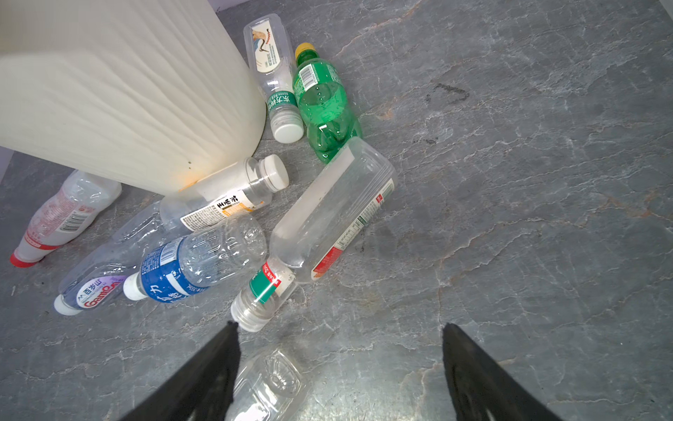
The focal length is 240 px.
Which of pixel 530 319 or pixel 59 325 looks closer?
pixel 530 319

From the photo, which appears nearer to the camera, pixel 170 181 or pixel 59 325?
pixel 170 181

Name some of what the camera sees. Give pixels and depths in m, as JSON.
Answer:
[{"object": "loose bottles", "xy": [204, 262], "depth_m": 0.242}]

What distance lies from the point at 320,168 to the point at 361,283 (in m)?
0.14

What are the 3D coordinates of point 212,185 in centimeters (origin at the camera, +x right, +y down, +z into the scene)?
(-14.5, -1.8, 26.8)

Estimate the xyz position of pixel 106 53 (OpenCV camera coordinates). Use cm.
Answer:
(-16.8, -9.9, 16.9)

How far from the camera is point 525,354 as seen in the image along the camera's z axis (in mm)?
202

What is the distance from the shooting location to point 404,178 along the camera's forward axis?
0.27 metres

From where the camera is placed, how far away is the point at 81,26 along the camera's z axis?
154 mm

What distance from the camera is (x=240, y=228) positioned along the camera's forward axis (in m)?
0.25

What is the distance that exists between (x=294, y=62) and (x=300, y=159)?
124 mm

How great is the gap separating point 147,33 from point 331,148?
6.89 inches

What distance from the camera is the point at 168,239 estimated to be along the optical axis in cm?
28.6

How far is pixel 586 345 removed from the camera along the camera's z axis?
7.65 inches

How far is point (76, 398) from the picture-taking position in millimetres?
299

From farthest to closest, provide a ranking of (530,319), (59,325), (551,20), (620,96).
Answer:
1. (59,325)
2. (551,20)
3. (620,96)
4. (530,319)

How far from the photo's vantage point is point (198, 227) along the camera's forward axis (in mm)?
281

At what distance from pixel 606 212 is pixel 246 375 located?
13.77 inches
